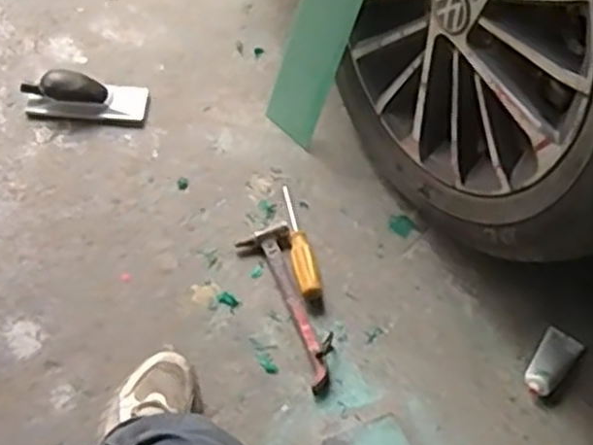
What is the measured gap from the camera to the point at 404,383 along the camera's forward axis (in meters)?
0.96

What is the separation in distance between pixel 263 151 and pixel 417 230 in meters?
0.26

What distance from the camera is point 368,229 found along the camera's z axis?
1095mm

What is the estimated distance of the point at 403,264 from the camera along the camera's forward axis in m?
1.06

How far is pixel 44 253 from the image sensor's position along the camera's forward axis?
1009 millimetres

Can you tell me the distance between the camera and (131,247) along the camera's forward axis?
1033 millimetres

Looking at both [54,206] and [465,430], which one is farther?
[54,206]

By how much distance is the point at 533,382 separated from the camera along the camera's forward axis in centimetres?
95.4

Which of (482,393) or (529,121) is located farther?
(482,393)

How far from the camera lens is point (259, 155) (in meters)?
1.15

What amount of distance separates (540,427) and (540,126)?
362 millimetres

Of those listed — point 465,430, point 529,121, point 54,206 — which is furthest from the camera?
point 54,206

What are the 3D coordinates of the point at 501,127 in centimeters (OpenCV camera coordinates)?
(23.3, -11.2, 89.7)

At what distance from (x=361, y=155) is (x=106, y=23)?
20.66 inches

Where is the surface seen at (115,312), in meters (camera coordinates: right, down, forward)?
(-0.241, 0.118, 0.971)

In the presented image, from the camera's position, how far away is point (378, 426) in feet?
3.03

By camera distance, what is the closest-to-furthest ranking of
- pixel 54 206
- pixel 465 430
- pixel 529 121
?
pixel 529 121
pixel 465 430
pixel 54 206

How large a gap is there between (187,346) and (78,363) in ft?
0.46

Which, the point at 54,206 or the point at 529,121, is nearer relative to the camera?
the point at 529,121

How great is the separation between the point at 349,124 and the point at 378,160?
102 mm

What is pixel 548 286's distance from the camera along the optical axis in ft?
3.46

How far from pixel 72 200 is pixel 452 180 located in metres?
0.53

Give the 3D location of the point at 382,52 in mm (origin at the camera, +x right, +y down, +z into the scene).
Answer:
(117, -238, 1049)
